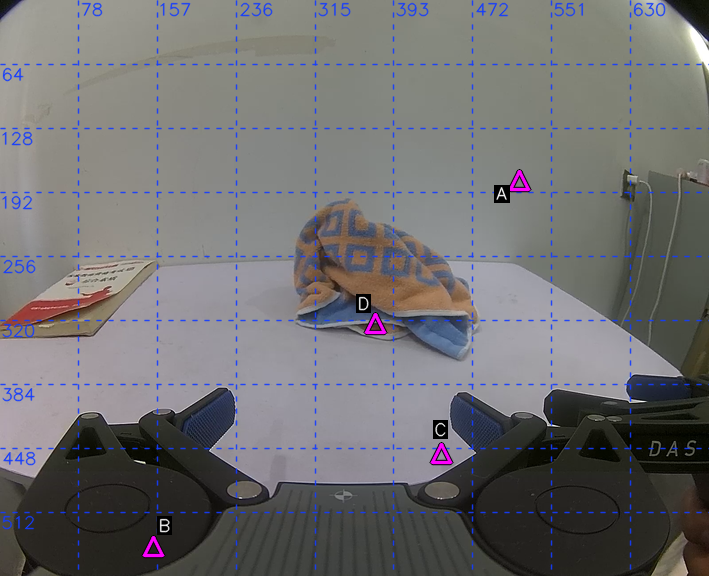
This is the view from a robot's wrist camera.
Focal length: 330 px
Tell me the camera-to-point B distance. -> About 41 millimetres.
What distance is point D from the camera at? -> I'd say 402 millimetres.
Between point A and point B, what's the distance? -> Approximately 817 millimetres.
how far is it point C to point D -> Just about 198 millimetres.
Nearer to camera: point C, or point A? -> The nearer one is point C.
